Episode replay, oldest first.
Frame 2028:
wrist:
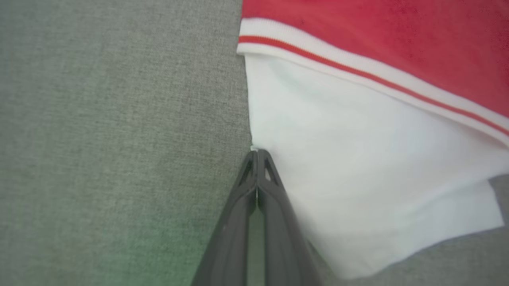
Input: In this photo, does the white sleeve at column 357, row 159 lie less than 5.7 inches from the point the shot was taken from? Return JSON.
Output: {"result": true}
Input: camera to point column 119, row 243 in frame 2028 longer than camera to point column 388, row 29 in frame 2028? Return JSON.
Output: {"result": false}
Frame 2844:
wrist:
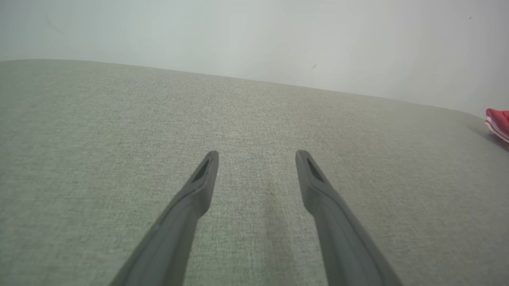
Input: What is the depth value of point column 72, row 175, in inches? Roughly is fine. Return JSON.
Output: {"result_in": 5}
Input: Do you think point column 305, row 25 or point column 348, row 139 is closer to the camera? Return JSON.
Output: {"result": "point column 348, row 139"}
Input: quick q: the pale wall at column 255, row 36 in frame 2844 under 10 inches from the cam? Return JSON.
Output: {"result": false}
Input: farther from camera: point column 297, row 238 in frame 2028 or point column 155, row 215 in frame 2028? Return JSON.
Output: {"result": "point column 155, row 215 in frame 2028"}
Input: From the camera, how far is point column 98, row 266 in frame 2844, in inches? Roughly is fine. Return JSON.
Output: {"result_in": 4}
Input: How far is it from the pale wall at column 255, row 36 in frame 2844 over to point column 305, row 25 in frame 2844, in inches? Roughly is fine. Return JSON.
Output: {"result_in": 5}
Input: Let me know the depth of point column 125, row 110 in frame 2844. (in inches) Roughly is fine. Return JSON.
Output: {"result_in": 7}
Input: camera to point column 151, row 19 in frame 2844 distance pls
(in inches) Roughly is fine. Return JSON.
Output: {"result_in": 15}
